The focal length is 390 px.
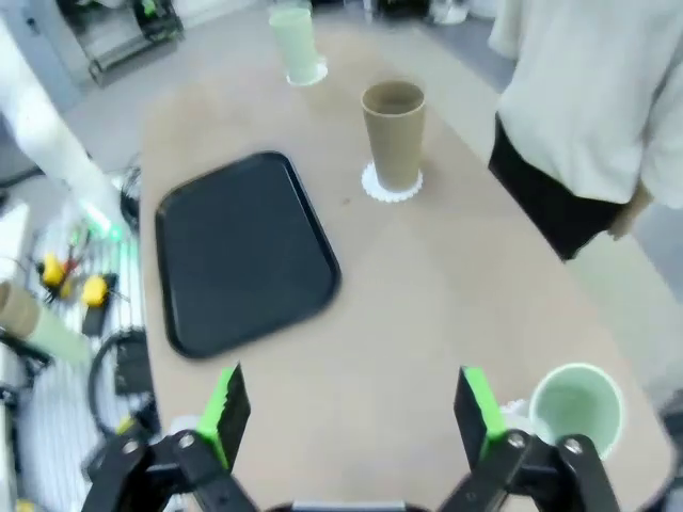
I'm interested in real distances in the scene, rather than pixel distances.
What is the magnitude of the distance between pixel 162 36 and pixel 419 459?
414.5cm

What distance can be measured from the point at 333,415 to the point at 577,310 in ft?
1.135

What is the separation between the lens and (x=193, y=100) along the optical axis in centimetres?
82.2

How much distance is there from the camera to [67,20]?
2510mm

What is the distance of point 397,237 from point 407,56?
87.19 inches

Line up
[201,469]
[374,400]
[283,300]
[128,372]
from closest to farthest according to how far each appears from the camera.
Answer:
[201,469], [374,400], [283,300], [128,372]

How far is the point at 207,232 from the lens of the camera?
1.978 feet

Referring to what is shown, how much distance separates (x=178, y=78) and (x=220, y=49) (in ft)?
1.487

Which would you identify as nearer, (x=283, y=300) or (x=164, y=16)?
(x=283, y=300)

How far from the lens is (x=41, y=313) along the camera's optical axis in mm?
564

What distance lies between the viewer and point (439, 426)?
410mm

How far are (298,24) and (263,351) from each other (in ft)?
2.004

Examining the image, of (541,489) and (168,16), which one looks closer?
(541,489)

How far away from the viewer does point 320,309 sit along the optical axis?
0.500 metres

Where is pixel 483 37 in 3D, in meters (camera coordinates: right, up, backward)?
(1.011, 1.660, -2.315)

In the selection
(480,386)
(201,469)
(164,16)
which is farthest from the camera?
(164,16)

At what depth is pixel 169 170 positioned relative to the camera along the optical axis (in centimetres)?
70.5

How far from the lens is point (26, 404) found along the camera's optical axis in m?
0.649

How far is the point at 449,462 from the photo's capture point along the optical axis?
15.19 inches

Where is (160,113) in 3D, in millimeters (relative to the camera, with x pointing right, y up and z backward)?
(-452, 380, -825)

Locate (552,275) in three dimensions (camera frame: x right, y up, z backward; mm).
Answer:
(288, -11, -480)

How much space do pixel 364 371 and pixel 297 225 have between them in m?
0.246

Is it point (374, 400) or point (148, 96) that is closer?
point (374, 400)
